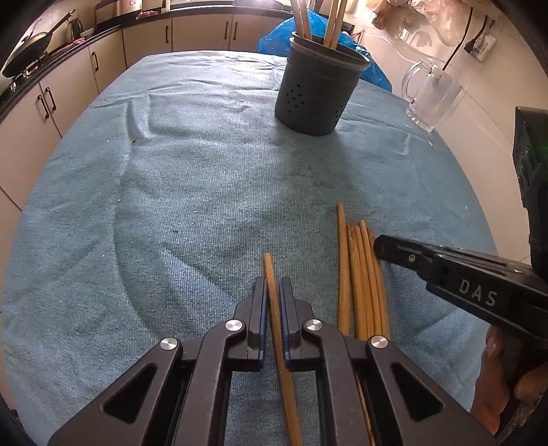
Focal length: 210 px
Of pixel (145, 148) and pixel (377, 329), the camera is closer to pixel (377, 329).
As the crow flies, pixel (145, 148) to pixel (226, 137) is 79 millimeters.
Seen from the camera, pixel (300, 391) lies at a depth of 101 millimeters.
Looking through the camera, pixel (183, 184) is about 151 millimeters away.
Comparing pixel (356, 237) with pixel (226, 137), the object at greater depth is pixel (226, 137).
